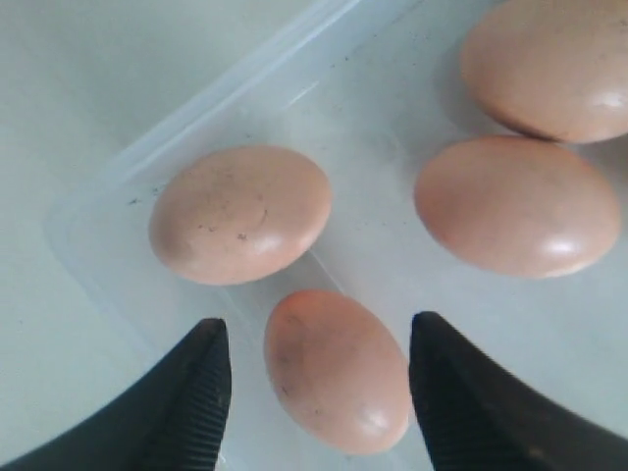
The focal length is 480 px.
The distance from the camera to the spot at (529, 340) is 18.4cm.
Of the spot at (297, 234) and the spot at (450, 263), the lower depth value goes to the spot at (297, 234).
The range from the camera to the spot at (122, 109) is 18.1cm.
